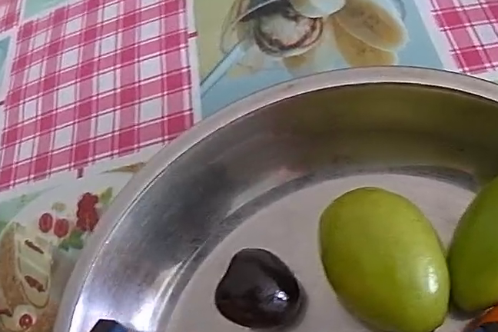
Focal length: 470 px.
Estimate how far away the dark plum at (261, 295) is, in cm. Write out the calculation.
Actual span: about 2.8 cm
Endpoints: (246, 327), (280, 259)
Span in pixels = sqrt((280 - 246)^2 + (327 - 259)^2) = 76 px
Distance from the camera = focal length * actual span / span in pixels = 470 * 2.8 / 76 = 17.3 cm
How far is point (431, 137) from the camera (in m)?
0.179
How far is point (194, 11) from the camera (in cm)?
24.3
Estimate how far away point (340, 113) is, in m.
0.179
